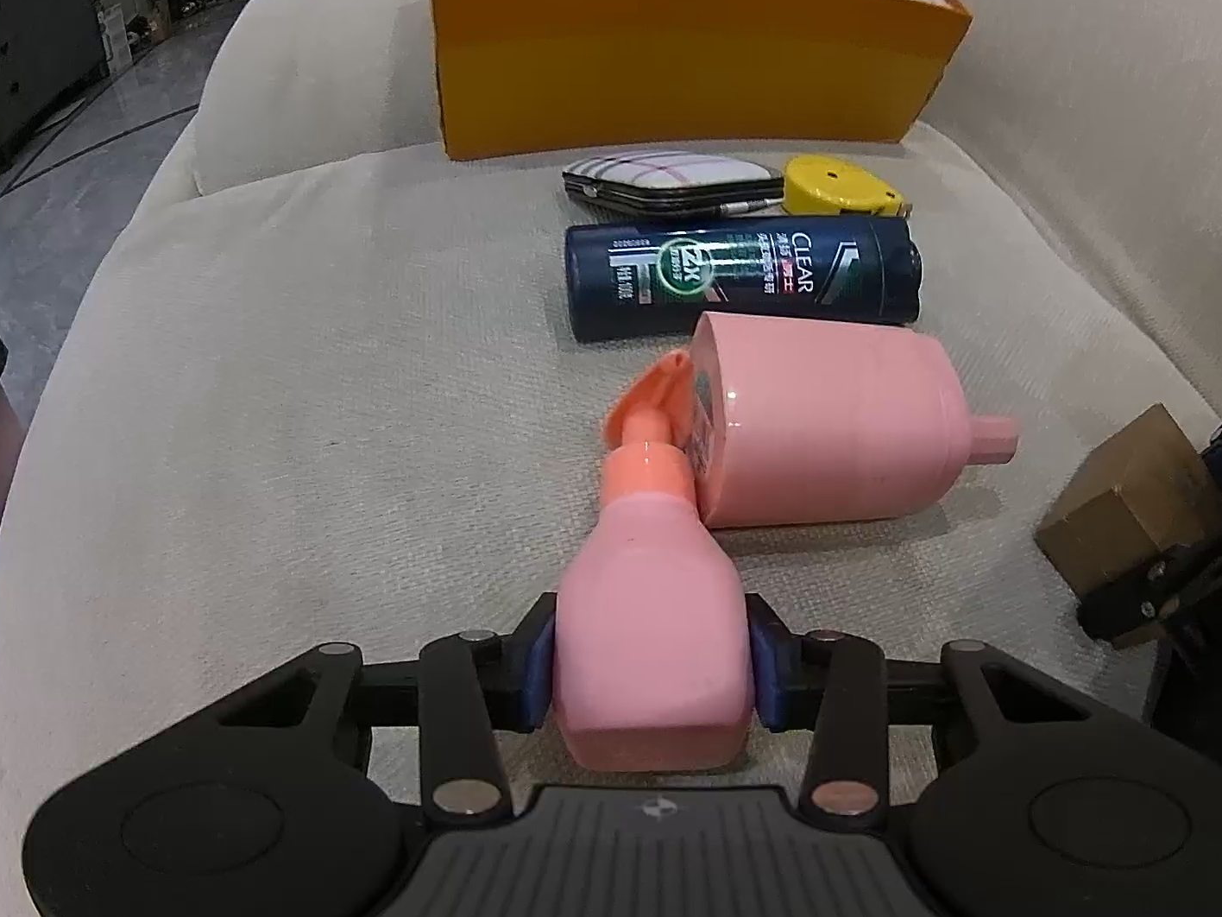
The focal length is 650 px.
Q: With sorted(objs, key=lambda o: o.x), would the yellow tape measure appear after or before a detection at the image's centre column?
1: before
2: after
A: 2
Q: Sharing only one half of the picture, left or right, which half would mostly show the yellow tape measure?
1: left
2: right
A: 2
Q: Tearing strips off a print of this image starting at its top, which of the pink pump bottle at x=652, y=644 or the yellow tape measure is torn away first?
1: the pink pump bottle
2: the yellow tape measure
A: 2
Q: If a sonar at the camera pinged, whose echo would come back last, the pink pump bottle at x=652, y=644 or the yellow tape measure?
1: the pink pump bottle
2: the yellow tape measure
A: 2
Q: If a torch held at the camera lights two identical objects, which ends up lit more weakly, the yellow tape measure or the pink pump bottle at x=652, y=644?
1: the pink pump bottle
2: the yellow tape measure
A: 2
